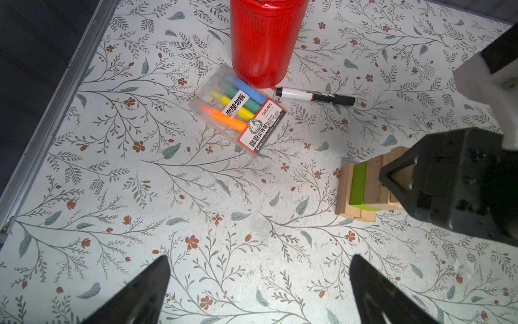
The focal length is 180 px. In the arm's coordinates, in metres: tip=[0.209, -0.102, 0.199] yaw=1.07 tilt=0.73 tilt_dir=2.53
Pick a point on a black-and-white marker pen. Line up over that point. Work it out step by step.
Black-and-white marker pen: at (285, 92)
Spot straight below the gripper: (245, 232)
Gap right in the picture ≈ 0.066 m
Gap up in the picture ≈ 0.219 m
Picture right, in the arm's axes = (cos(yaw), sin(yaw)) = (cos(1.07), sin(1.07)) = (0.480, 0.877)
Picture up, in the arm's axes = (-sin(yaw), cos(yaw)) = (-0.877, 0.480)
Move = gap right · picture right + gap up · picture up = 0.066 · (0.480, 0.877) + 0.219 · (-0.877, 0.480) = (-0.160, 0.163) m
Target = tip + move = (0.209, -0.102) + (-0.160, 0.163) = (0.049, 0.061) m
Length of the move = √((-0.160)² + 0.163²) = 0.228 m
Lined up already (within 0.02 m)? 0.228 ≥ 0.02, so no
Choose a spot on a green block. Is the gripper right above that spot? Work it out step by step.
Green block: at (360, 168)
Spot straight below the gripper: (245, 232)
Gap right in the picture ≈ 0.167 m
Gap up in the picture ≈ 0.086 m
Picture right, in the arm's axes = (cos(yaw), sin(yaw)) = (cos(1.07), sin(1.07)) = (0.480, 0.877)
Picture up, in the arm's axes = (-sin(yaw), cos(yaw)) = (-0.877, 0.480)
Move = gap right · picture right + gap up · picture up = 0.167 · (0.480, 0.877) + 0.086 · (-0.877, 0.480) = (0.005, 0.188) m
Target = tip + move = (0.209, -0.102) + (0.005, 0.188) = (0.214, 0.086) m
Length of the move = √(0.005² + 0.188²) = 0.188 m
Lined up (within 0.02 m)? 0.188 ≥ 0.02, so no
